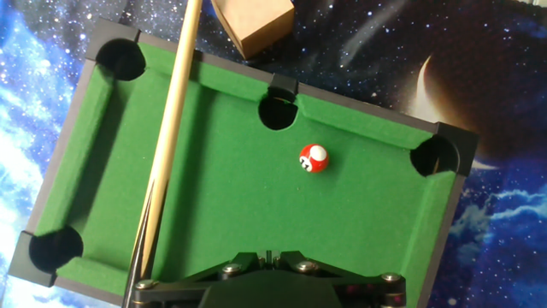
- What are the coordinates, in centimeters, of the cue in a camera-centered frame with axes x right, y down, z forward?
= [-9.2, 1.2, 31.4]
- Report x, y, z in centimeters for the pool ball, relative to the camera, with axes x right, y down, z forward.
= [3.2, 0.4, 32.2]
